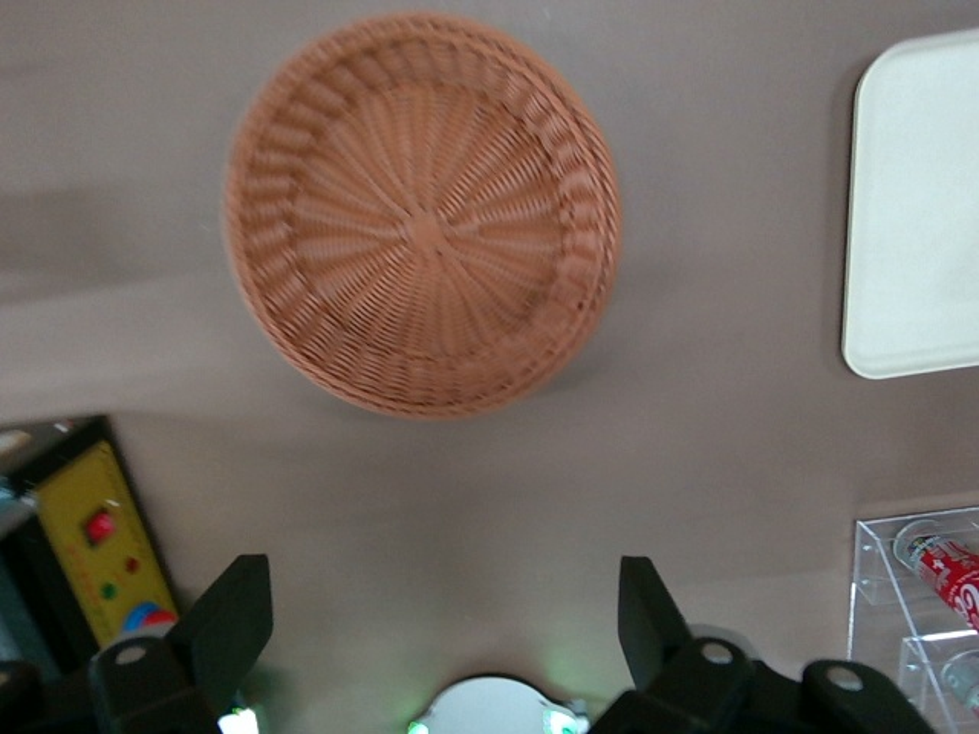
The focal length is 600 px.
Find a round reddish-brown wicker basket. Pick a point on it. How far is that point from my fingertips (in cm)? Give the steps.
Where the fingertips would meet: pixel (449, 565), depth ≈ 16.3 cm
Round reddish-brown wicker basket: pixel (422, 194), depth ≈ 47.5 cm
Ahead = object depth - fingertip depth = 47.5 - 16.3 = 31.2 cm
Right of the fingertips ≈ -4.5 cm
Down from the fingertips ≈ -19.7 cm
Distance = sqrt(ahead^2 + right^2 + down^2) = sqrt(31.2^2 + (-4.5)^2 + (-19.7)^2) = 37.2 cm
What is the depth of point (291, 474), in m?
0.569
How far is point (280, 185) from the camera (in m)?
0.460
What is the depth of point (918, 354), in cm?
52.2
